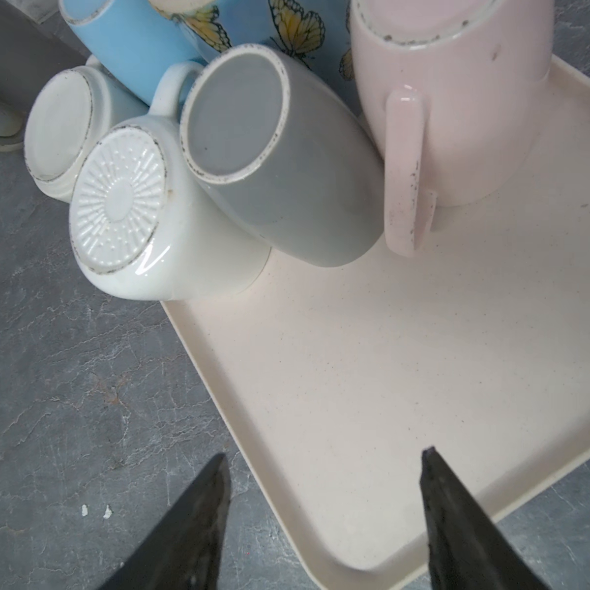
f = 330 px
To nest the pink mug at pixel column 452, row 60 onto the light blue mug at pixel column 137, row 44, which horizontal direction must the pink mug at pixel column 452, row 60 move as the camera sees it: right or left?
[a] left
[b] right
Answer: a
If the handle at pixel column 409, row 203 stays put and the tall grey mug at pixel column 281, row 154 is nudged so they touch, which way is the tall grey mug at pixel column 281, row 154 nudged, left or right, as the camera sees it?
[a] right
[b] left
Answer: a
If the items were listed from top to bottom as they appear in the image, would the light blue mug at pixel column 137, row 44 come after the handle?
[a] no
[b] yes
Answer: a
Which side of the image has the light blue mug at pixel column 137, row 44 in it, right or left?
[a] left
[b] right
Answer: a
Someone says the light blue mug at pixel column 137, row 44 is farther from the camera than the tall grey mug at pixel column 281, row 154. Are they right?
[a] yes
[b] no
Answer: a
Suppose a tracker confused the two and placed the tall grey mug at pixel column 281, row 154 at the handle's location. In the image, is its error toward the left or right?
[a] right
[b] left
Answer: a
